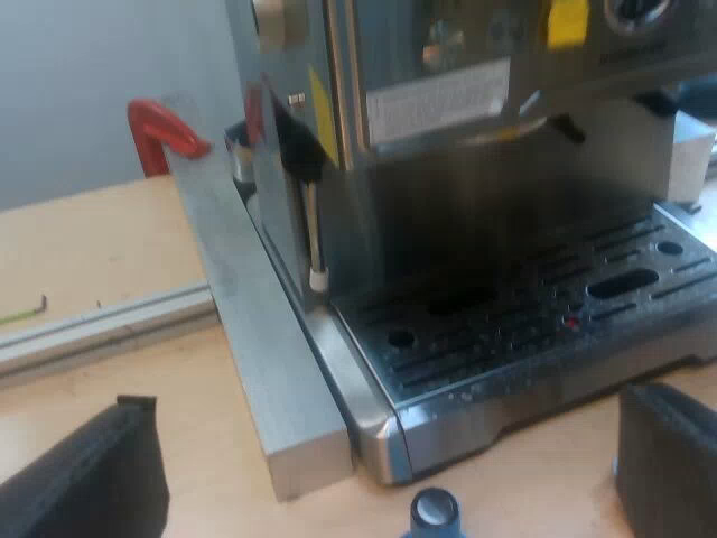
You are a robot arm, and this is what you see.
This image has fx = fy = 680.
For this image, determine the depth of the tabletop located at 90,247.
65.0 centimeters
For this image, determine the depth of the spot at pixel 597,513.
40.6 centimeters
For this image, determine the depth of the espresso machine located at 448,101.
30.2 centimeters
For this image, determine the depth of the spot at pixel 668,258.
50.5 centimeters
